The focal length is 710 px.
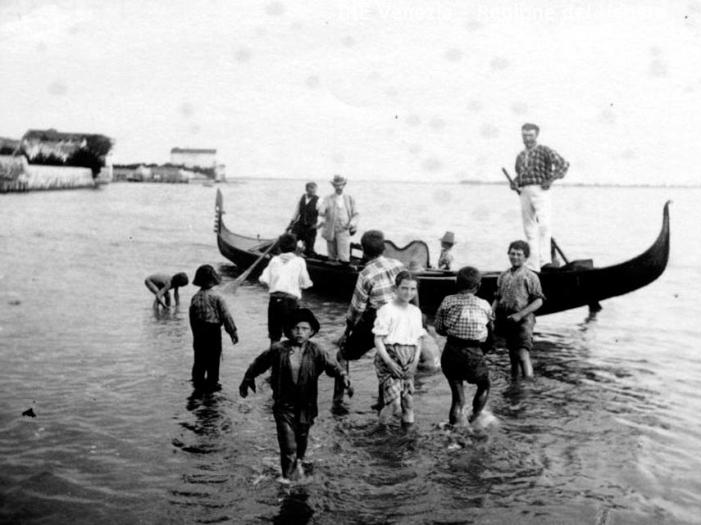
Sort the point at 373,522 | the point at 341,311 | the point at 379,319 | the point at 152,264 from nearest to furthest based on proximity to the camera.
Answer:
the point at 373,522 → the point at 379,319 → the point at 341,311 → the point at 152,264

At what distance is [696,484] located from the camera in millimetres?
5911

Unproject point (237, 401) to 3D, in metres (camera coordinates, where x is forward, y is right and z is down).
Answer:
(7.74, -1.24, 1.53)

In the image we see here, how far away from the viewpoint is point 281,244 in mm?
7889

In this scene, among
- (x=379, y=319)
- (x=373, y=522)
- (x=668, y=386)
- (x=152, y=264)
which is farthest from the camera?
(x=152, y=264)

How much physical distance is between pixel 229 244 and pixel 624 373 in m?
12.1

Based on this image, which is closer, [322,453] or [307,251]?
[322,453]

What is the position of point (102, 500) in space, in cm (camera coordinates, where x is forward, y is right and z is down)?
(530, -186, 179)

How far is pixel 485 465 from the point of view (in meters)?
6.03

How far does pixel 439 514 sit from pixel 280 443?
4.13 ft

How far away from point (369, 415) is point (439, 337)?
16.0 feet

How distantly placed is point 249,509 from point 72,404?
3.38 m

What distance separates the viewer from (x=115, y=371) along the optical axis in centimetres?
903

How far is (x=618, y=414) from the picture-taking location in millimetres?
7818

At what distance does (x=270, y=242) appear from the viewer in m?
18.2

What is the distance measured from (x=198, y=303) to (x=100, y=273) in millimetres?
12983

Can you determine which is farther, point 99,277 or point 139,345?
point 99,277

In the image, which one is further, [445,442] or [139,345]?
[139,345]

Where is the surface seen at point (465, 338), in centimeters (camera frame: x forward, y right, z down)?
(620, 101, 67)

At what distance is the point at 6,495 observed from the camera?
5355mm

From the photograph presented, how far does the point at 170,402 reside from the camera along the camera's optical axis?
7.69 metres

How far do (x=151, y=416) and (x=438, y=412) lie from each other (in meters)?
3.01

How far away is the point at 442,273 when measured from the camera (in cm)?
1278
